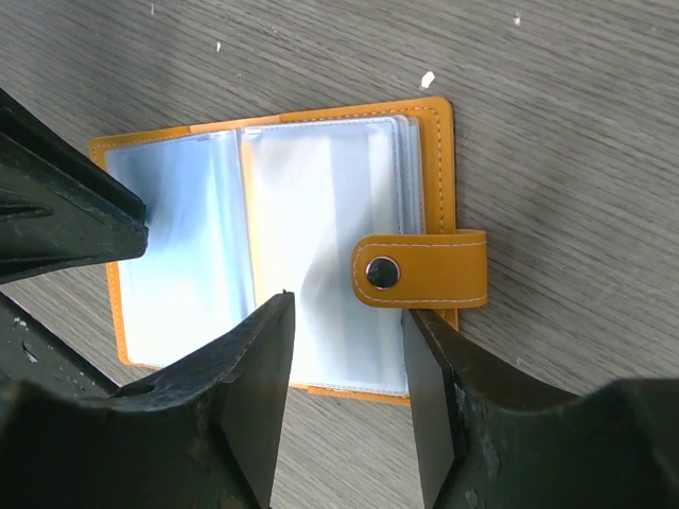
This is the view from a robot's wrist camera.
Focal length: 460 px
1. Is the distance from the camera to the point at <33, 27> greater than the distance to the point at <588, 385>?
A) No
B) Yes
B
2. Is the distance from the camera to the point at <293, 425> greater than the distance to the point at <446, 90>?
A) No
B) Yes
B
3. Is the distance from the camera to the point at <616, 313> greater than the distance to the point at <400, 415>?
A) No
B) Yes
A
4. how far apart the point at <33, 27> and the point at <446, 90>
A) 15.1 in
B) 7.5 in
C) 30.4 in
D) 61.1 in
B
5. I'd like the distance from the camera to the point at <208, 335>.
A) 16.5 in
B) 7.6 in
B
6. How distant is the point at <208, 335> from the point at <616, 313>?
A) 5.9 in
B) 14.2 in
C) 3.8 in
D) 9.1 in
A
